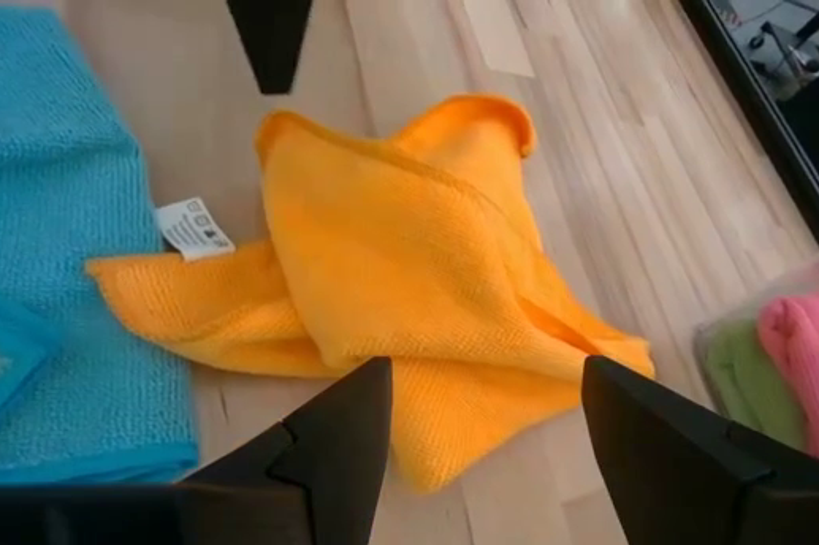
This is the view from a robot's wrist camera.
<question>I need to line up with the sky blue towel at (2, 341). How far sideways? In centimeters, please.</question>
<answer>14.2 centimetres left, more or less.</answer>
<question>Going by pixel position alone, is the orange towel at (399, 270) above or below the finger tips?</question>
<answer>The orange towel at (399, 270) appears above the finger tips in the picture.</answer>
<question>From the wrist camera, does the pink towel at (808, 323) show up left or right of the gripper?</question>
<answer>It's right for the pink towel at (808, 323).</answer>
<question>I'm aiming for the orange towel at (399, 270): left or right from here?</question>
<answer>Easy: left.</answer>
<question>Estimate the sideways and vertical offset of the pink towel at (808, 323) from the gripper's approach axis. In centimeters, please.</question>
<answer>You'd move 17.4 centimetres right and 5.3 centimetres down.</answer>
